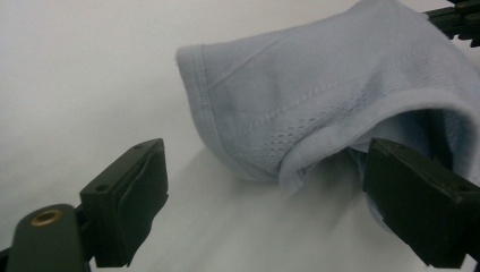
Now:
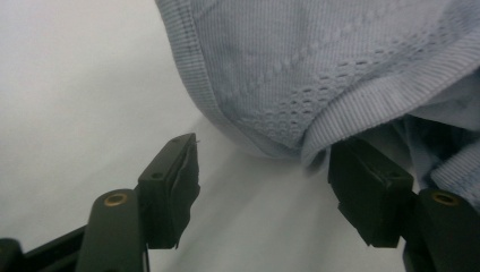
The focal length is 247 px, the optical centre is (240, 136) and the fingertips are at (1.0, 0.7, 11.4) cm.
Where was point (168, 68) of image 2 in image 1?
[175, 107]
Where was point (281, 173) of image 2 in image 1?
[264, 193]
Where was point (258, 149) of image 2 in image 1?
[248, 174]
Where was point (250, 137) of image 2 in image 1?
[243, 166]
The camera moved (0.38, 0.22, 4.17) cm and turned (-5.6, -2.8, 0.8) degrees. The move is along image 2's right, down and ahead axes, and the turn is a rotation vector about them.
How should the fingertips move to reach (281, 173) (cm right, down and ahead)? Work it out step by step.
In image 1: (264, 193)
Lens distortion: small
Without the rotation = (264, 193) rotated by (5.6, 2.8, -0.8) degrees = (276, 168)
Disparity in x = 276 − 281 = -5 px, too small to triangulate
Depth ≈ 14.5 cm
Right of the camera = (x − centre x) × depth / focal length = (281 − 240) × 14.5 / 247 = 2.4 cm
Down from the camera = (y − centre y) × depth / focal length = (173 − 136) × 14.5 / 247 = 2.2 cm
Offset = (right, down, depth) − fingertips = (2.4, 2.2, 14.5) − (1.0, 0.7, 11.4) = (1.4, 1.5, 3.1) cm
Between the fingers? no
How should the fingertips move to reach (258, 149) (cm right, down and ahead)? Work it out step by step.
In image 1: (248, 174)
Lens distortion: small
Without the rotation = (248, 174) rotated by (5.6, 2.8, -0.8) degrees = (260, 149)
Disparity in x = 260 − 258 = 2 px, too small to triangulate
Depth ≈ 12.1 cm
Right of the camera = (x − centre x) × depth / focal length = (258 − 240) × 12.1 / 247 = 0.9 cm
Down from the camera = (y − centre y) × depth / focal length = (149 − 136) × 12.1 / 247 = 0.6 cm
Offset = (right, down, depth) − fingertips = (0.9, 0.6, 12.1) − (1.0, 0.7, 11.4) = (-0.1, -0.1, 0.7) cm
Between the fingers? maybe
